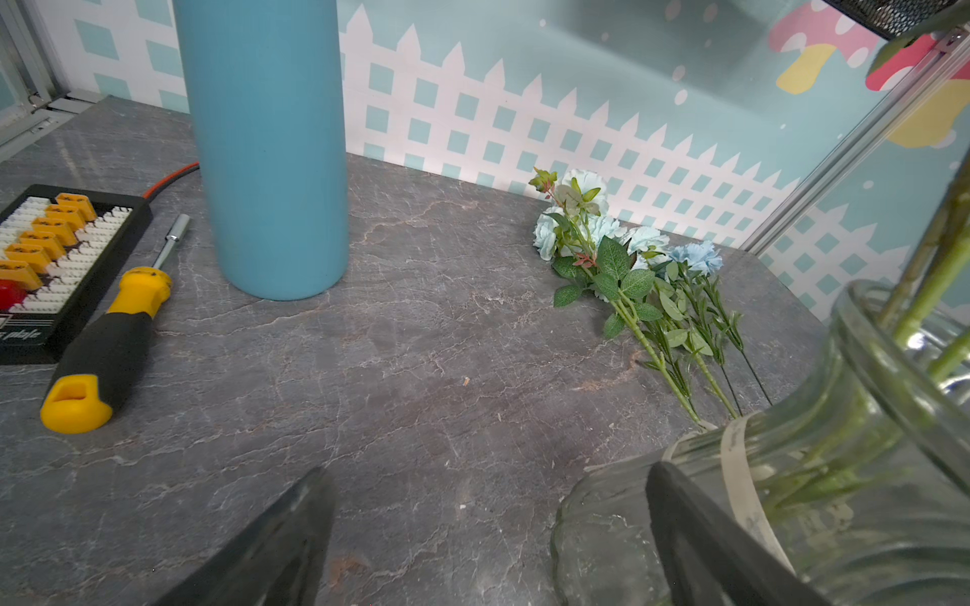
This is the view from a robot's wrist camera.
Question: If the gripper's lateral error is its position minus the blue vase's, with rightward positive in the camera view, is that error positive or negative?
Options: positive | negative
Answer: positive

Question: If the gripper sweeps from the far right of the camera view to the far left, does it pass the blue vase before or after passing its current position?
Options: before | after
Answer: after

